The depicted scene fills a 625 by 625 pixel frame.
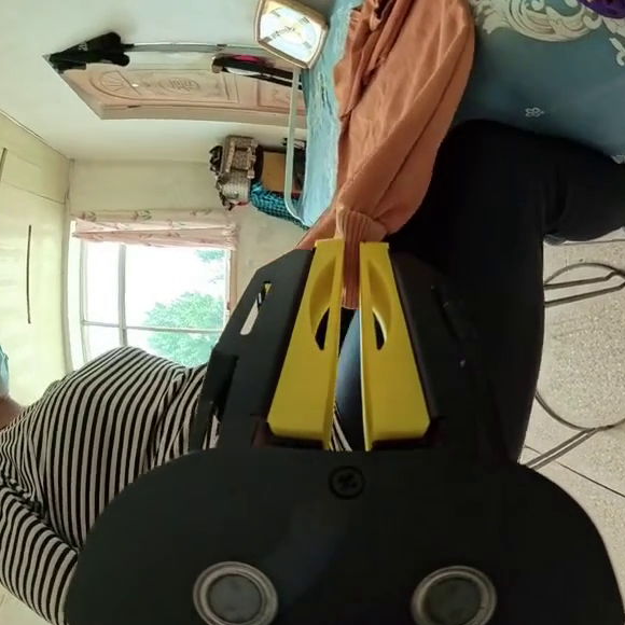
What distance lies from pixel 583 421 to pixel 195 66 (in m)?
2.577

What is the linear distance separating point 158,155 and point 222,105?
1434 millimetres

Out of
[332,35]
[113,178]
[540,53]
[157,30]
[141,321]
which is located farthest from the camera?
[141,321]

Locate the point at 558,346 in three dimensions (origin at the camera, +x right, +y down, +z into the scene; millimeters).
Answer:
(698, 133, 694)

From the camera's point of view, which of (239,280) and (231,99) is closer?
(231,99)

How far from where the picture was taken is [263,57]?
4.420ft

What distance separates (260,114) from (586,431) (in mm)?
2972

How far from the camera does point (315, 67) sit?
123.6 centimetres

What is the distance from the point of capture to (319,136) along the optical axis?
113.7 cm

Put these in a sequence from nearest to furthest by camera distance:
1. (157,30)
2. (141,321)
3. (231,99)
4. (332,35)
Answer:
(332,35)
(157,30)
(231,99)
(141,321)

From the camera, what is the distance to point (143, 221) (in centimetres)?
325.1

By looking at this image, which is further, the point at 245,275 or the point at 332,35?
the point at 245,275

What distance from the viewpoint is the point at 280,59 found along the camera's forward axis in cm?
131.4

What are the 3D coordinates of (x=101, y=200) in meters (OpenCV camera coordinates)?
(-2.722, -1.252, 3.167)

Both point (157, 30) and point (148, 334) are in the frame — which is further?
point (148, 334)

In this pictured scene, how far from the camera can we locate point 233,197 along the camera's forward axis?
2.956 metres

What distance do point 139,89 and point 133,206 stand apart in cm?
175.8

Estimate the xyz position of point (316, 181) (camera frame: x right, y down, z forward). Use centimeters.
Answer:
(0.8, -54.4, 118.4)

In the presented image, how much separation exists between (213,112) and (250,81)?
0.669m

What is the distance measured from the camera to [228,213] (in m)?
3.401

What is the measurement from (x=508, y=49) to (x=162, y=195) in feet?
12.683

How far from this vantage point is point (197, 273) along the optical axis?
12.116ft

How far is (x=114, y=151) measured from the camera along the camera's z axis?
9.503ft
